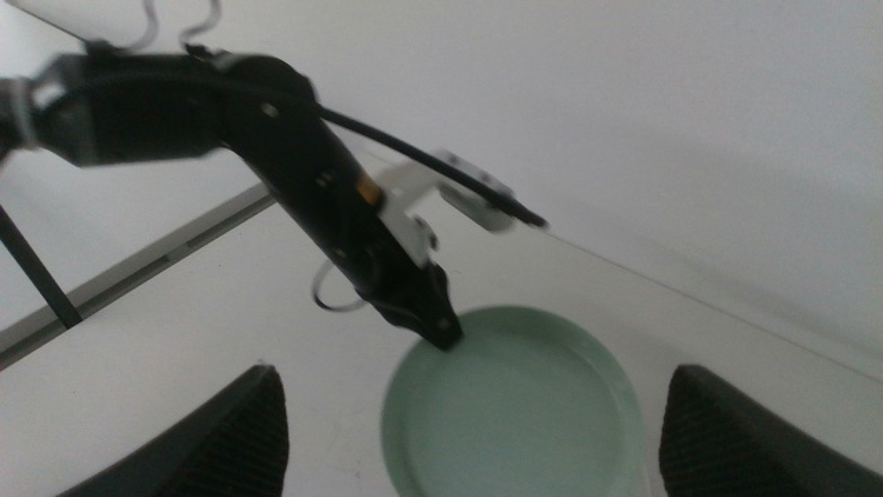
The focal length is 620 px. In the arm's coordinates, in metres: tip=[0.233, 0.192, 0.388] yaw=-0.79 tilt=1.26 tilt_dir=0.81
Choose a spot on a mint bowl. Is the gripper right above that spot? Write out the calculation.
Mint bowl: at (518, 406)
Going straight down, the gripper lands: below the image
Error right in the image ≈ 0.031 m
Error up in the image ≈ 0.226 m
Image right, in the arm's axes = (cos(yaw), sin(yaw)) = (cos(-0.79), sin(-0.79)) = (0.704, -0.710)
Image up, in the arm's axes = (-sin(yaw), cos(yaw)) = (0.710, 0.704)
Move = error right × image right + error up × image up = 0.031 × (0.704, -0.710) + 0.226 × (0.710, 0.704) = (0.182, 0.137) m
New position = tip + move = (0.233, 0.192) + (0.182, 0.137) = (0.415, 0.329) m
Length of the move = √(0.182² + 0.137²) = 0.228 m
Lined up (within 0.02 m)? 0.228 ≥ 0.02, so no
